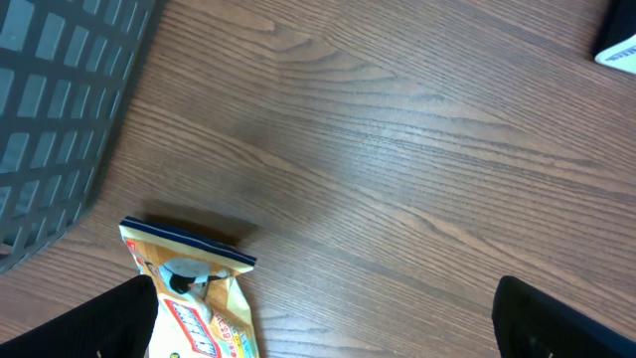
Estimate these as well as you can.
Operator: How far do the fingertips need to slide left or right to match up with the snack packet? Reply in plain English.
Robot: 4.4 inches left, roughly.
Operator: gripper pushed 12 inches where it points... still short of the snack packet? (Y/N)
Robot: N
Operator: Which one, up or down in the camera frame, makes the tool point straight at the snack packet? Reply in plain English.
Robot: Should be down.
